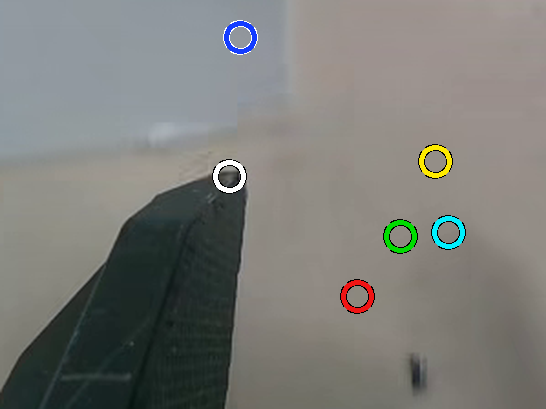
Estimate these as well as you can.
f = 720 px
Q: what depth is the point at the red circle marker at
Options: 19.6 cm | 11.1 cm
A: 11.1 cm
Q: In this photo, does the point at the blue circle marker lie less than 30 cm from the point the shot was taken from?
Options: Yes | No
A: Yes
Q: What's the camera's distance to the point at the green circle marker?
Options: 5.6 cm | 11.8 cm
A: 11.8 cm
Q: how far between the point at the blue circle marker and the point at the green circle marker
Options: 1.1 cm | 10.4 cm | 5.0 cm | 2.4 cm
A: 5.0 cm
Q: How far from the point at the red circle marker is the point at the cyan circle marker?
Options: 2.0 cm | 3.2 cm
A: 2.0 cm
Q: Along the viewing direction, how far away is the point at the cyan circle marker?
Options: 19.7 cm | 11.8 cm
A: 11.8 cm
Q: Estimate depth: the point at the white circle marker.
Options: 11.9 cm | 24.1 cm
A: 11.9 cm
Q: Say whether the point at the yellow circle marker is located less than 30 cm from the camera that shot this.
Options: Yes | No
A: Yes
